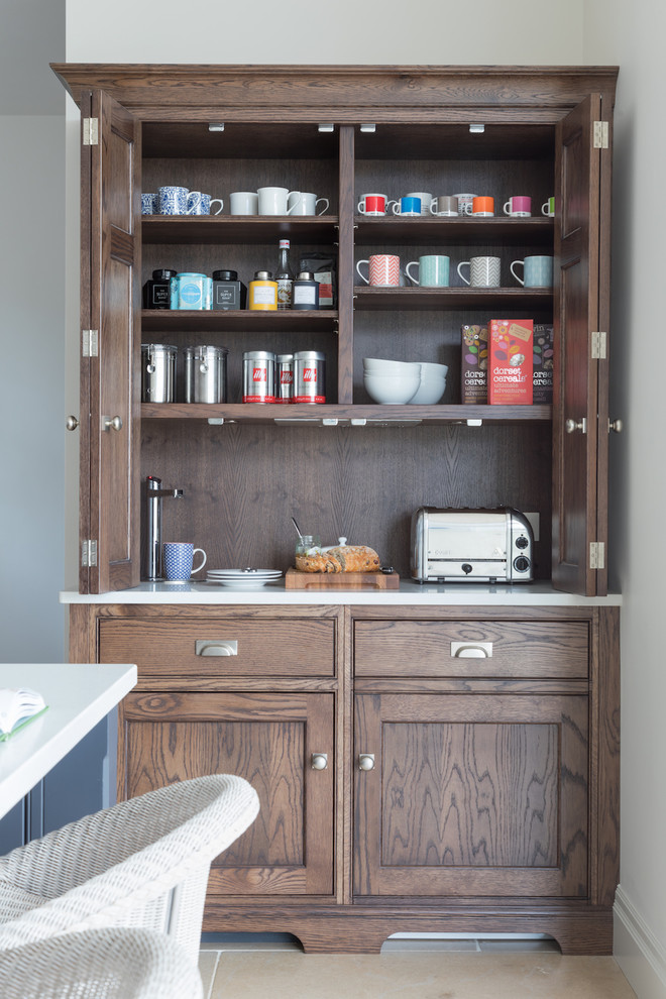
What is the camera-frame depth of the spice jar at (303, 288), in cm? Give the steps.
Opposite edges: (305, 271), (305, 309)
Real span across the line of sight ≈ 10.6 cm
Span in the image = 309 - 271 = 38 px
Focal length ≈ 920 px
Distance = focal length * real span / span in the image = 920 * 10.6 / 38 = 256.6 cm
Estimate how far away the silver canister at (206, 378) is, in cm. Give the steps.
Opposite edges: (205, 345), (205, 403)
Real span across the line of sight ≈ 16.5 cm
Span in the image = 403 - 345 = 58 px
Distance = focal length * real span / span in the image = 920 * 16.5 / 58 = 261.7 cm
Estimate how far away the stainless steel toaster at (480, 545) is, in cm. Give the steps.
Opposite edges: (411, 544), (533, 544)
Real span across the line of sight ≈ 33.9 cm
Span in the image = 533 - 411 = 122 px
Distance = focal length * real span / span in the image = 920 * 33.9 / 122 = 255.6 cm
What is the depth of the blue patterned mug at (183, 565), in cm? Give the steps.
Opposite edges: (162, 560), (206, 560)
Real span across the line of sight ≈ 12.7 cm
Span in the image = 206 - 162 = 44 px
Distance = focal length * real span / span in the image = 920 * 12.7 / 44 = 265.5 cm
